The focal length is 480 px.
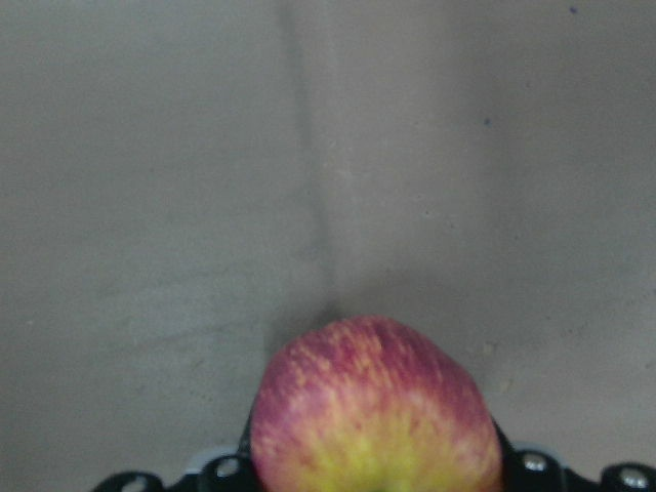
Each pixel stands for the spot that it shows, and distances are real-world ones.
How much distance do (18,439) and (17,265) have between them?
60 millimetres

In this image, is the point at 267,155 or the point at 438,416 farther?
the point at 267,155

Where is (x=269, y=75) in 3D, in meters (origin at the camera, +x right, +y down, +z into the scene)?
(-0.020, -0.059, 0.162)

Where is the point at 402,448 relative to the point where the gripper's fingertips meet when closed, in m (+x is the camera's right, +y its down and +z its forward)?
(0.004, -0.012, -0.052)

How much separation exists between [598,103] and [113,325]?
0.183 meters

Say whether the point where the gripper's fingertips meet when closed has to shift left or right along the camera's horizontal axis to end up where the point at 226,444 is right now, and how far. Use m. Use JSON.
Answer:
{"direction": "left", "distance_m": 0.048}

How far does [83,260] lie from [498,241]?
5.61 inches

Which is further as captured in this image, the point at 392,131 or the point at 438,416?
the point at 392,131

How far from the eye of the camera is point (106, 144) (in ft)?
0.532

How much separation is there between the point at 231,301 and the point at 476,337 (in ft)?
0.278

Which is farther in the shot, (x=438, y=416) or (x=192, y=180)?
(x=192, y=180)

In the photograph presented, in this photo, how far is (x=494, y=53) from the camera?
16.2 centimetres

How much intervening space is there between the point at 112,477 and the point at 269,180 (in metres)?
0.097

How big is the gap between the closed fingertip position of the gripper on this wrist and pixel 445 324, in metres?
0.042

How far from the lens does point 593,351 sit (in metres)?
0.163

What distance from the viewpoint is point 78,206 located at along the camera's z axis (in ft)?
0.534

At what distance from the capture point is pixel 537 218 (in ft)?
0.533

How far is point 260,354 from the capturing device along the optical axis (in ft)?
0.535

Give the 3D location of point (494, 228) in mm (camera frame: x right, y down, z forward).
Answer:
(56, -7, 163)

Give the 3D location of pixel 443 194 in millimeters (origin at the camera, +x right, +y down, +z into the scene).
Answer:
(39, -18, 163)

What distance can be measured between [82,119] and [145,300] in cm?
6.6

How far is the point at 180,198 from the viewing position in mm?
163

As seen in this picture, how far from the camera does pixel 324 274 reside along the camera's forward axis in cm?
16.3

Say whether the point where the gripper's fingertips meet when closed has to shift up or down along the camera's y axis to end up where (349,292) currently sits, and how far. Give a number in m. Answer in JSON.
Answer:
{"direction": "up", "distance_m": 0.042}

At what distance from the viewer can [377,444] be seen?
10.8cm
